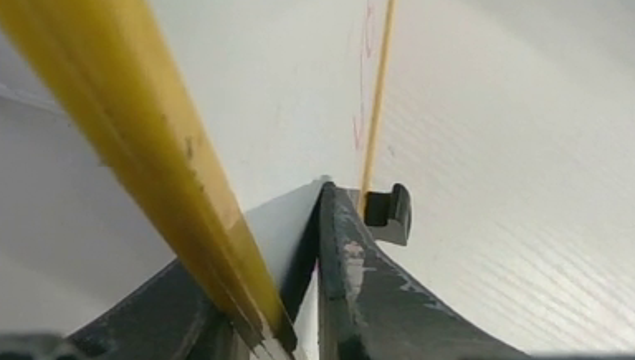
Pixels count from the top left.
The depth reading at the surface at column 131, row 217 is 23 centimetres.
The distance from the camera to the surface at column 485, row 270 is 31 centimetres.
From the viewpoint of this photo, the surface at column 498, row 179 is 33 centimetres away.
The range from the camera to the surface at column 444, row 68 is 33 centimetres.
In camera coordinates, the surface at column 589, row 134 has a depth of 37 centimetres.
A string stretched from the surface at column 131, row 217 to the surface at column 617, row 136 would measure 27 centimetres.
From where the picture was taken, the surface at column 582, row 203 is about 35 centimetres away.
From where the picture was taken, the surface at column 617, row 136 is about 39 centimetres away.
